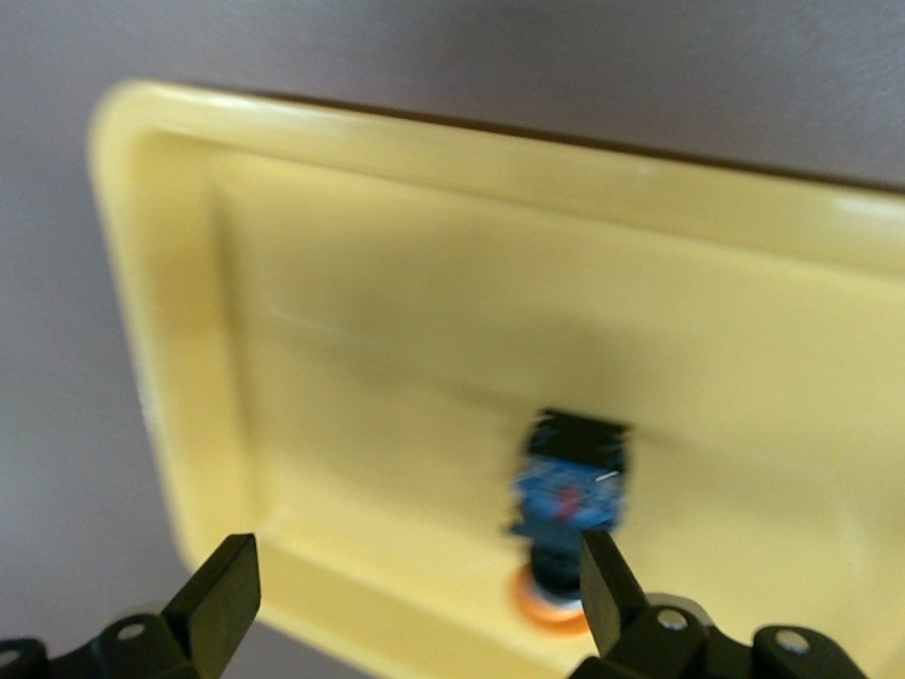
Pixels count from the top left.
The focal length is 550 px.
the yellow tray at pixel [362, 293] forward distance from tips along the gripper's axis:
54mm.
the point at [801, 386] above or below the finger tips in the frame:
Above.
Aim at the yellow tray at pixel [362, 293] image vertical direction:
Up.
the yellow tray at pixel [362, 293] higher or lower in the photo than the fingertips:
Higher.
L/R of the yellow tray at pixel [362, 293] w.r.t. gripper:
Left.
